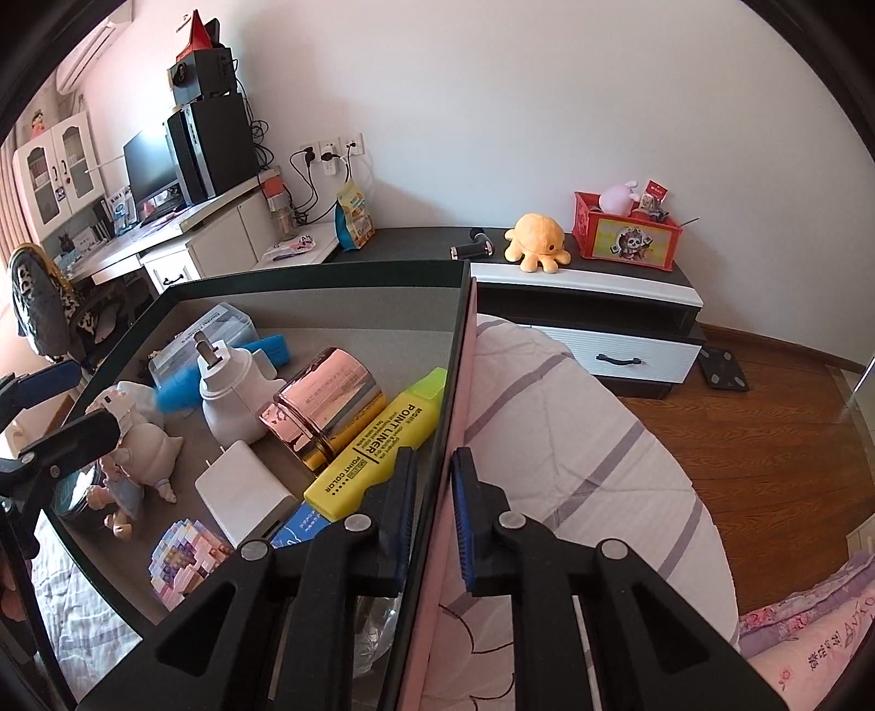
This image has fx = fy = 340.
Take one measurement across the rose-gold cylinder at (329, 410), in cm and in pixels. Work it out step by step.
Real size ≈ 4.1 cm
Opposite edges: (294, 375), (355, 436)
Size in the image = √((355 - 294)² + (436 - 375)²) = 86 px
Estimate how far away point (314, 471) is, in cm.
13.8
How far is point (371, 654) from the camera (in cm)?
8.9
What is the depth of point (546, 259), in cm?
85.6
